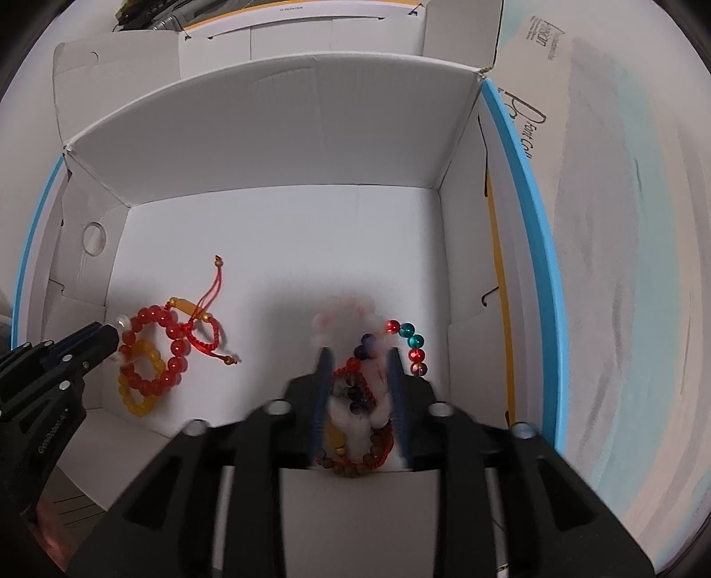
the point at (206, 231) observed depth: 20.5 centimetres
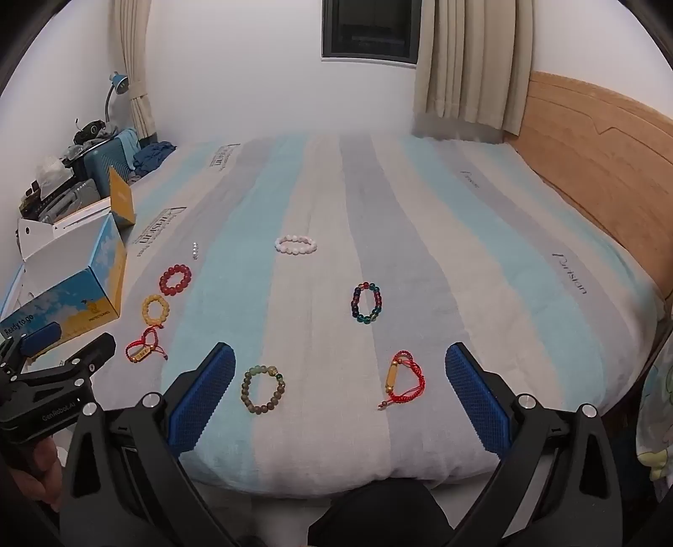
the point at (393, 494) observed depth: 20.7 centimetres
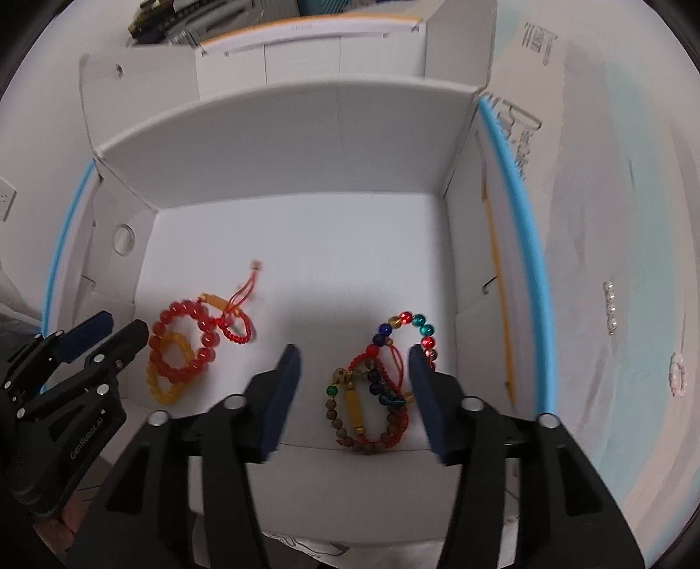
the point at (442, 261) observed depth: 21.9 centimetres
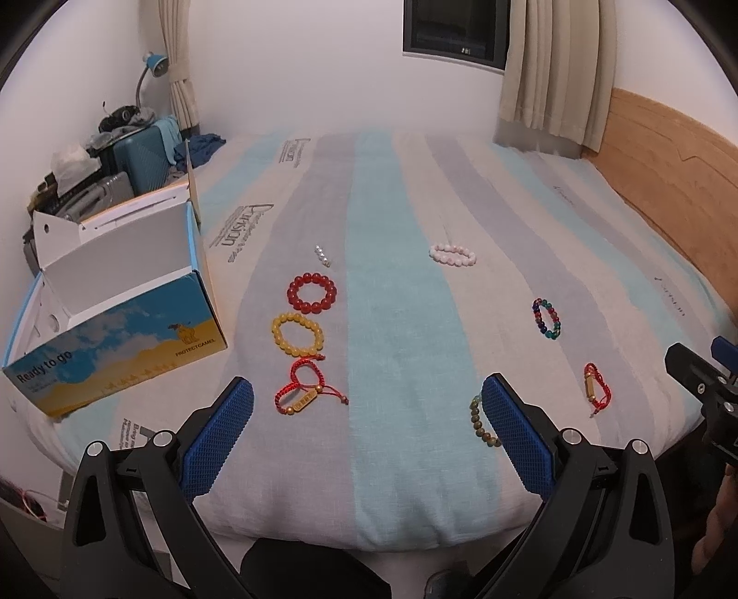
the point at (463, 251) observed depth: 47.5 centimetres
